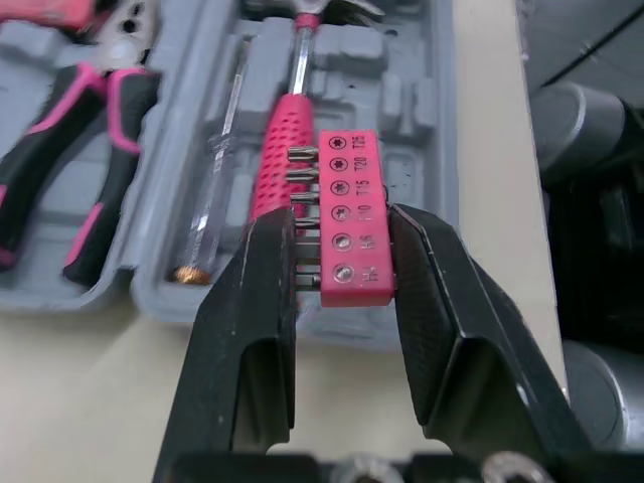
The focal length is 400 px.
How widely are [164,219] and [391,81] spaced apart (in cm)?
12.4

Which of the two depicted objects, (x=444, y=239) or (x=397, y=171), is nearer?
(x=444, y=239)

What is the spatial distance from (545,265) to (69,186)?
21.1cm

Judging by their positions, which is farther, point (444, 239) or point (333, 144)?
point (333, 144)

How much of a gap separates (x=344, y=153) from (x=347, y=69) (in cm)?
10.4

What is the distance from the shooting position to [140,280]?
13.5cm

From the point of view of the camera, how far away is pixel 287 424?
2.70 inches

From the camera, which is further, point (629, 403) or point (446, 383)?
point (629, 403)

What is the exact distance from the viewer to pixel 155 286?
13.6cm

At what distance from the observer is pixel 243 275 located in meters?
0.068

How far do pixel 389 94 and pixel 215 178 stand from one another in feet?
0.299

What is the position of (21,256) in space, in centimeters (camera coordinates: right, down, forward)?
(-12.0, 0.6, 15.5)

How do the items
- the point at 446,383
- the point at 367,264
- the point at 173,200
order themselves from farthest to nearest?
the point at 173,200 > the point at 367,264 > the point at 446,383

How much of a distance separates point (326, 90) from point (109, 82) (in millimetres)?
95

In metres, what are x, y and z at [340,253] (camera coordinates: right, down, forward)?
(0.004, 0.003, 0.088)

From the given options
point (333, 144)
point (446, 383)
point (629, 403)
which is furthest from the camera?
point (629, 403)

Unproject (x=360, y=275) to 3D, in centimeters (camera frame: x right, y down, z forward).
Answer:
(0.8, 0.8, 8.5)

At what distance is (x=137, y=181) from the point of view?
150 mm

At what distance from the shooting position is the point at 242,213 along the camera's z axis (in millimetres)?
161

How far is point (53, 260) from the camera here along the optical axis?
0.155m

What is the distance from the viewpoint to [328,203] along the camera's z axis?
0.096 metres

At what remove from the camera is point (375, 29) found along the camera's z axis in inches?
7.98

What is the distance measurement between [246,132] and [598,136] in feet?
1.054
